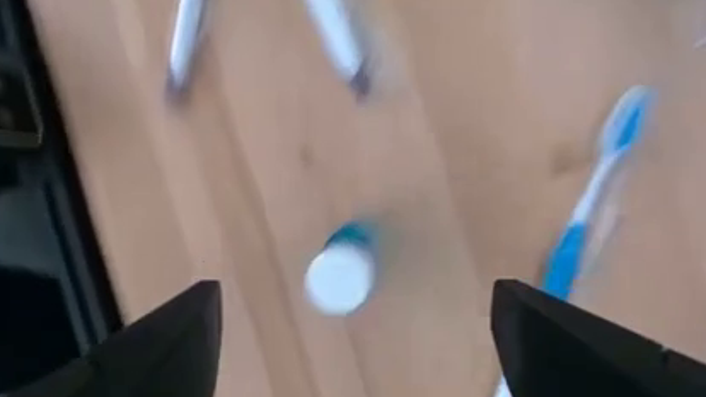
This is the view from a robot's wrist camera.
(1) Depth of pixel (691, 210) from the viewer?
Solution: 26.2cm.
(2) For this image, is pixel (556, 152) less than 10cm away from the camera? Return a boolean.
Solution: False
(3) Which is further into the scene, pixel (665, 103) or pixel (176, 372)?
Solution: Pixel (665, 103).
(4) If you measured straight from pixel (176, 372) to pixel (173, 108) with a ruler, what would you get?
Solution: 23.5cm.
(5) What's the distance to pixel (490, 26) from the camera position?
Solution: 26.9cm.
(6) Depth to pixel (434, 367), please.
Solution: 27.7cm.
